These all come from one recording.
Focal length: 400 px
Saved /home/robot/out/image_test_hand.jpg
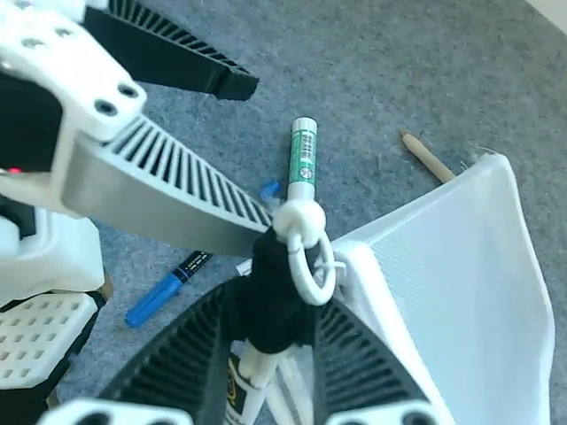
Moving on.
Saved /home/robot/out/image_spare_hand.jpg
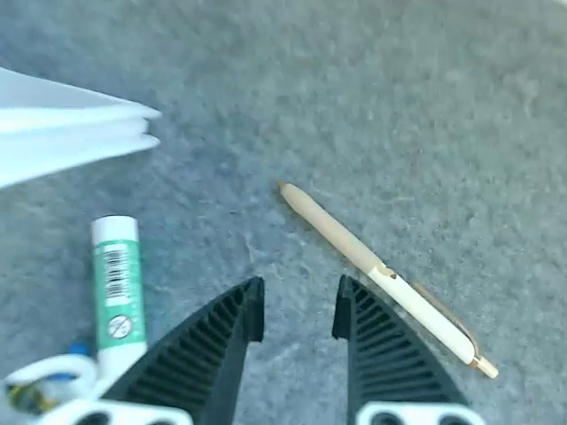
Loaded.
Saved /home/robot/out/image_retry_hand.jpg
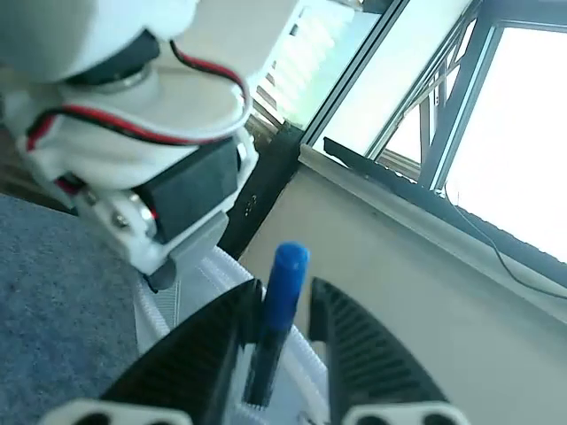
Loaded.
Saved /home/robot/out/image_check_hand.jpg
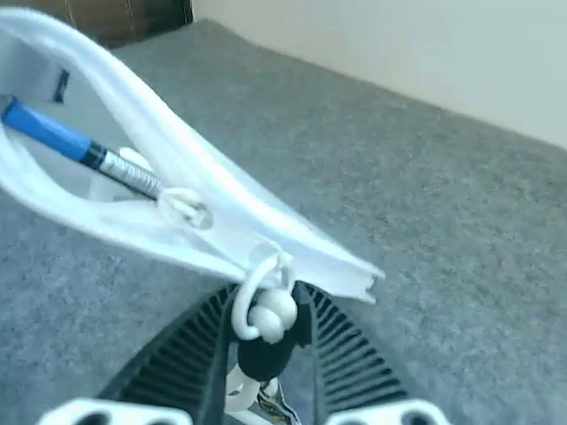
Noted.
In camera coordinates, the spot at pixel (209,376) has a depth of 8.9 centimeters.
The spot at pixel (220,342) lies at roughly 10.0 centimeters from the camera.
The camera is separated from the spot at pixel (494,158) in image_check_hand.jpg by 39.0 centimeters.
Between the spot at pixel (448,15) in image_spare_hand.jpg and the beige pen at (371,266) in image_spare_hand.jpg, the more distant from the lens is the spot at pixel (448,15) in image_spare_hand.jpg.
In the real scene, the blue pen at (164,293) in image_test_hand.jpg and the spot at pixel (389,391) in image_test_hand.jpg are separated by 19.7 centimeters, point to point.
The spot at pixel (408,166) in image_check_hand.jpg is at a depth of 38.0 centimeters.
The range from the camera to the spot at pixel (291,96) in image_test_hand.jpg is 34.8 centimeters.
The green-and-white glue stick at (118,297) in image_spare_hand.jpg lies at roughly 17.9 centimeters from the camera.
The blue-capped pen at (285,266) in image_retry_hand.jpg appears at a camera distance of 11.4 centimeters.
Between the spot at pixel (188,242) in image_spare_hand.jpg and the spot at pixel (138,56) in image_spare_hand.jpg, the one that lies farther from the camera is the spot at pixel (138,56) in image_spare_hand.jpg.
